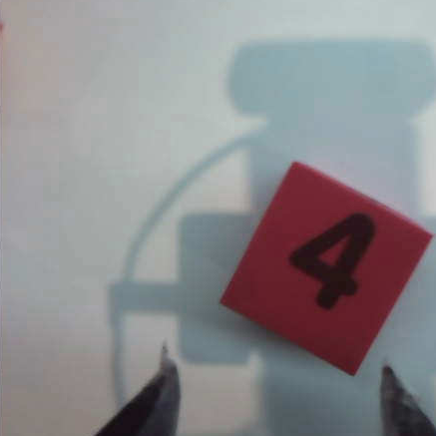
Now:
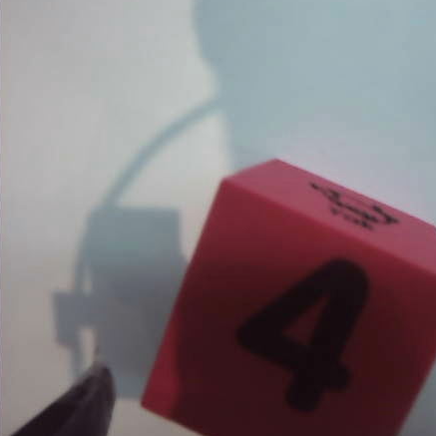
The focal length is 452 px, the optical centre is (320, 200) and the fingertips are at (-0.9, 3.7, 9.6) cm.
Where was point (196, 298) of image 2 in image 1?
[266, 234]
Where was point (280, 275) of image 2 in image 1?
[320, 222]
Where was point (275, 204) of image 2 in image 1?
[323, 178]
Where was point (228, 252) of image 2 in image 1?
[290, 207]
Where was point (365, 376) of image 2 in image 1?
[367, 287]
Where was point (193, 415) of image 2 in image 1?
[256, 309]
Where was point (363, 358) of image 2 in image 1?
[366, 276]
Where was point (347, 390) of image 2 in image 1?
[355, 296]
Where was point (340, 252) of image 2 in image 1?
[360, 210]
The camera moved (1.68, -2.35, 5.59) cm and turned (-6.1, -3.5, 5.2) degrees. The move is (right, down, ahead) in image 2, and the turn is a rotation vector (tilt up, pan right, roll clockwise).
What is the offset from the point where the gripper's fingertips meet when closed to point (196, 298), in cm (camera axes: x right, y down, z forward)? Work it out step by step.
Same point in image 1: (266, 234)
Lens distortion: small
Without the rotation = (266, 234) rotated by (6.1, 3.5, -5.2) degrees = (295, 189)
Disparity in y = 189 - 298 = -109 px
Pixels from centre = 189 - 200 = -11 px
Depth = (focal length × move down - pixels from centre × move ahead) / disparity = (452 × (-2.35) - (-11) × 5.59) / (-109) = (-1062.2 - (-61.49)) / (-109) = -1000.71 / (-109) = 9.2 cm
Right of the camera = (x - centre x) × depth / focal length = (196 - 320) × 9.2 / 452 = -2.5 cm
Down from the camera = (y - centre y) × depth / focal length = (298 - 200) × 9.2 / 452 = 2.0 cm
Offset = (right, down, depth) - fingertips = (-2.5, 2.0, 9.2) - (-0.9, 3.7, 9.6) = (-1.6, -1.7, -0.4) cm
Is that point where the fingertips would close? maybe
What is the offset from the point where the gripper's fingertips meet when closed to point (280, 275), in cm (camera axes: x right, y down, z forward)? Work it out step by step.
Same point in image 1: (320, 222)
Lens distortion: small
Without the rotation = (320, 222) rotated by (6.1, 3.5, -5.2) degrees = (347, 173)
Disparity in y = 173 - 275 = -102 px
Pixels from centre = 173 - 200 = -27 px
Depth = (focal length × move down - pixels from centre × move ahead) / disparity = (452 × (-2.35) - (-27) × 5.59) / (-102) = (-1062.2 - (-150.93)) / (-102) = -911.27 / (-102) = 8.9 cm
Right of the camera = (x - centre x) × depth / focal length = (280 - 320) × 8.9 / 452 = -0.8 cm
Down from the camera = (y - centre y) × depth / focal length = (275 - 200) × 8.9 / 452 = 1.5 cm
Offset = (right, down, depth) - fingertips = (-0.8, 1.5, 8.9) - (-0.9, 3.7, 9.6) = (0.1, -2.2, -0.7) cm
Is that point where the fingertips would close? no
